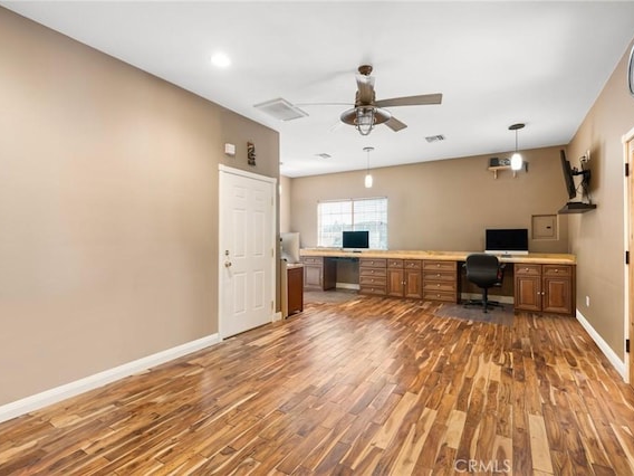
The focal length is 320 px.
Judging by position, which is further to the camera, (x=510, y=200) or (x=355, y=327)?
(x=510, y=200)

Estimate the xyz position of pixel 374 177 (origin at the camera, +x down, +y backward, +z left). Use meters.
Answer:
(-1.42, -7.48, -1.35)

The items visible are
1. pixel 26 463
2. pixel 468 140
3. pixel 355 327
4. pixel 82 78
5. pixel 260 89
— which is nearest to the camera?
pixel 26 463

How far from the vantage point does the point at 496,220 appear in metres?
6.15

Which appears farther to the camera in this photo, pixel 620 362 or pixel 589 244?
pixel 589 244

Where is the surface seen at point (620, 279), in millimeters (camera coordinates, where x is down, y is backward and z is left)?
(384, -2875, -2793)

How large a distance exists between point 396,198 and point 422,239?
3.57 feet

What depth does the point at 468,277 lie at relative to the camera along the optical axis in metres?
5.28

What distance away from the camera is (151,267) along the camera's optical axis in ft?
10.6

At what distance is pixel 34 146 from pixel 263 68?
6.45 ft

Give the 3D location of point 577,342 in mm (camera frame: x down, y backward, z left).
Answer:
(1226, -3689, -3069)

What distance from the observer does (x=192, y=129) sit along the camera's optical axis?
3.65 m

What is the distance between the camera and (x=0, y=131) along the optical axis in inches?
91.1

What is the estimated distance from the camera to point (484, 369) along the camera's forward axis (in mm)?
3003

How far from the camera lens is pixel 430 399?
8.10 ft

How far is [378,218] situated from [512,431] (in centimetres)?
572

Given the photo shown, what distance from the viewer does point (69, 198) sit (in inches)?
105

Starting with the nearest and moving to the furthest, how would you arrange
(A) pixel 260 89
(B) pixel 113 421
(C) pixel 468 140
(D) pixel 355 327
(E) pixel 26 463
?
(E) pixel 26 463, (B) pixel 113 421, (A) pixel 260 89, (D) pixel 355 327, (C) pixel 468 140

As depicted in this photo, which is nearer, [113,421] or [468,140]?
[113,421]

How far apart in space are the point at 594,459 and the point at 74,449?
9.90 feet

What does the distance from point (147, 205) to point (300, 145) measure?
3181 mm

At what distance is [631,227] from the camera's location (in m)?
2.60

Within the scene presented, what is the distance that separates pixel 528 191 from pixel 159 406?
6493 mm
